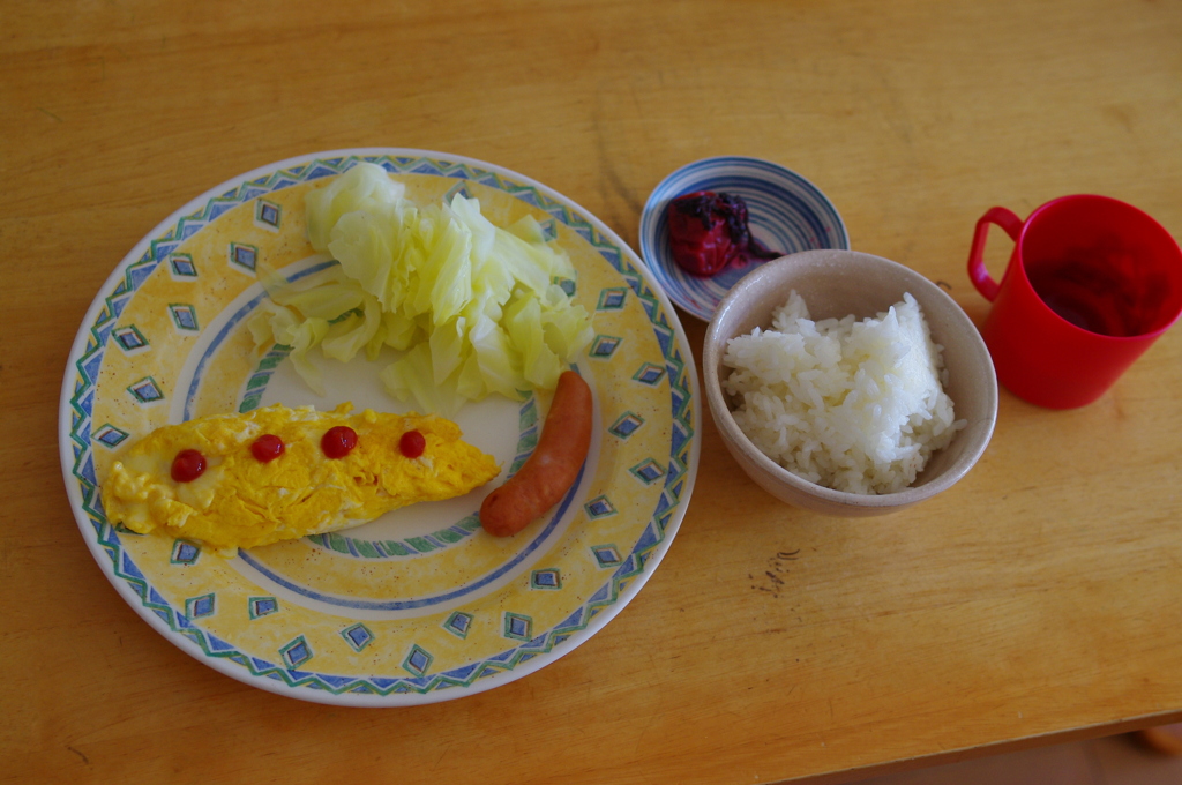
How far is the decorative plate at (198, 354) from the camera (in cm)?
64.1
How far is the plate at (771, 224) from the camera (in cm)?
70.3
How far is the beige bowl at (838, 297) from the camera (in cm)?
64.5
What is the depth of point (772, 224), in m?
0.69
